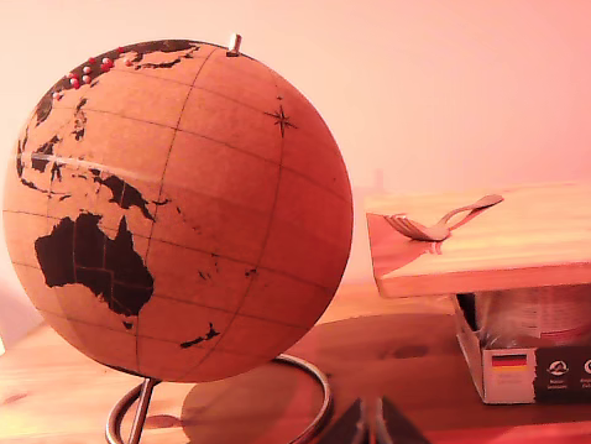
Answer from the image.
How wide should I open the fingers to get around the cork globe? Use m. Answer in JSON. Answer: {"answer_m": 0.225}
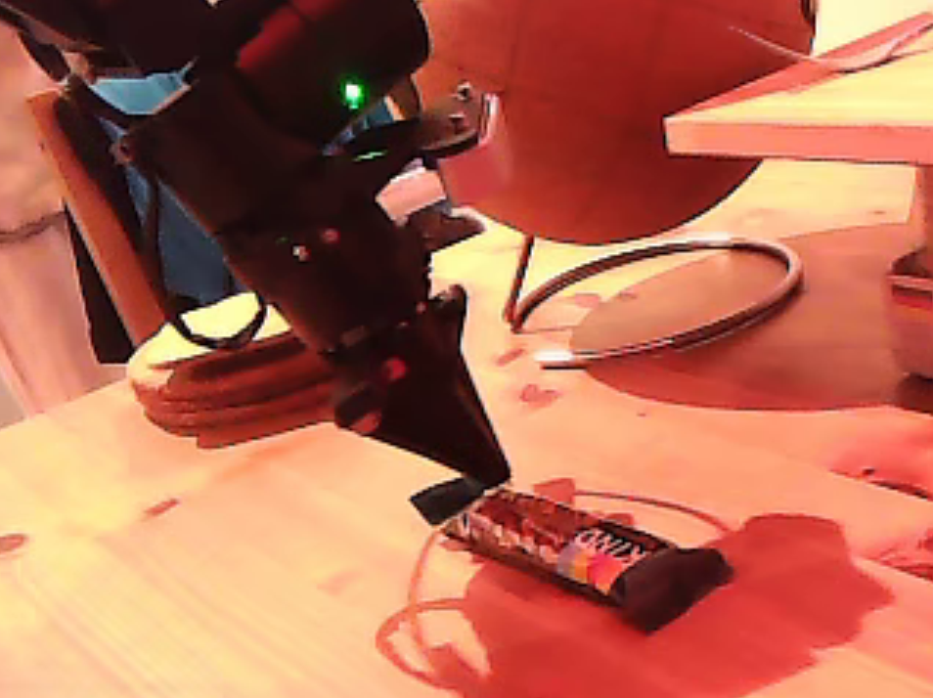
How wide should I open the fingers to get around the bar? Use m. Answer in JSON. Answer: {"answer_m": 0.034}
